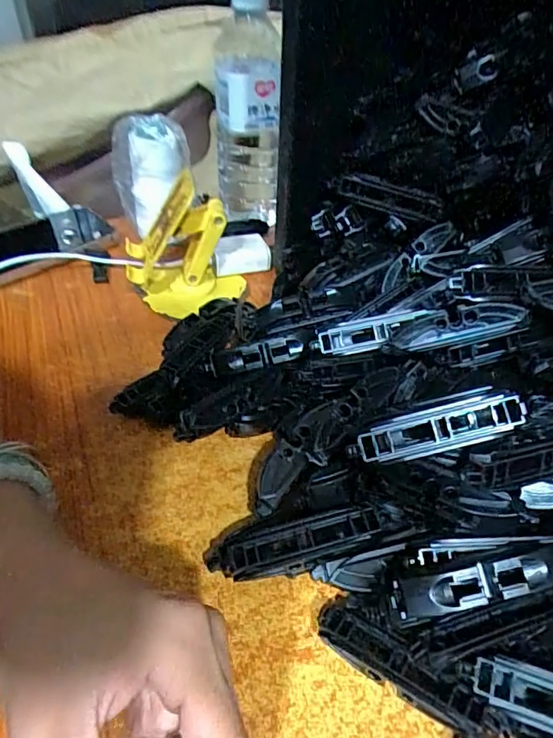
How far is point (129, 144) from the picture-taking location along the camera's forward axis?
1.490 feet

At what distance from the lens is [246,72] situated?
0.465m

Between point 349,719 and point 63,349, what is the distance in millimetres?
314

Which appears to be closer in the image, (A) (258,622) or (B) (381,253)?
(A) (258,622)

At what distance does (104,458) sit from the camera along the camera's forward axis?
0.319 metres

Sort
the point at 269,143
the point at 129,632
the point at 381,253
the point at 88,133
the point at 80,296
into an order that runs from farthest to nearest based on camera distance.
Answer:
the point at 88,133 → the point at 269,143 → the point at 80,296 → the point at 381,253 → the point at 129,632

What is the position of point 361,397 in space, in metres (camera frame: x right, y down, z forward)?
(0.048, 0.016, 0.285)

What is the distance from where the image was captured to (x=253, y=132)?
49.6 centimetres

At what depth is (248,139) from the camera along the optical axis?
501mm

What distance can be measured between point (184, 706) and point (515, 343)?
0.804 feet

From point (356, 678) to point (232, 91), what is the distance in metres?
0.482

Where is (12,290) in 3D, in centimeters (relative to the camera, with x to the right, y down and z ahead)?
(-23.4, -6.9, 44.6)

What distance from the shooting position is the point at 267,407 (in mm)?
337

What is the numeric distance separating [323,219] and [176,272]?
0.158 meters

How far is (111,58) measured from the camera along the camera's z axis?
0.825 meters

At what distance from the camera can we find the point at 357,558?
24.0cm

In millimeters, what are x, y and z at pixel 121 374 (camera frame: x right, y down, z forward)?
(-116, 4, 377)

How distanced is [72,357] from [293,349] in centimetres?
17.9

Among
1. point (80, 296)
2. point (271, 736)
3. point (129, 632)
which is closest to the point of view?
point (129, 632)

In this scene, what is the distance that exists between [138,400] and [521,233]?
26.1 cm

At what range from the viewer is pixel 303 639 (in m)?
0.246

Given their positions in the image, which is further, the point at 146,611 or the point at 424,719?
the point at 424,719
